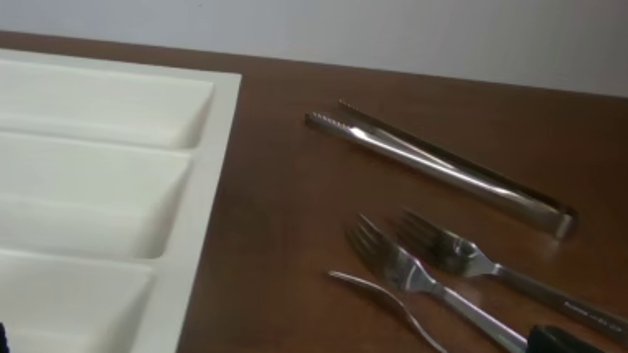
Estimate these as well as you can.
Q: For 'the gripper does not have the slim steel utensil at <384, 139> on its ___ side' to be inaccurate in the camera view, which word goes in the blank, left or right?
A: right
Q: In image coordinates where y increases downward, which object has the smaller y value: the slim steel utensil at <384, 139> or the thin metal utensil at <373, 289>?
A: the slim steel utensil
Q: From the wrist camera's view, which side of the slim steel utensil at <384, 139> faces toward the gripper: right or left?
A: left
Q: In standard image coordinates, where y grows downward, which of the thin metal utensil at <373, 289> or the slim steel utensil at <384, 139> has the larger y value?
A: the thin metal utensil
